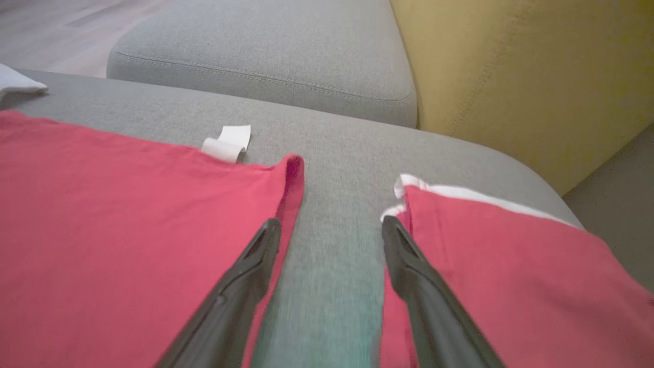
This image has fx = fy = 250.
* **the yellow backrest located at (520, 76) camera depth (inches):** 12.4
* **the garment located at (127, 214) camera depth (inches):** 5.8
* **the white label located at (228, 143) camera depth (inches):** 7.9
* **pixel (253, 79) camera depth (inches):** 15.3
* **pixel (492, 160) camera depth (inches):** 11.4
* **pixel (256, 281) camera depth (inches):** 3.2
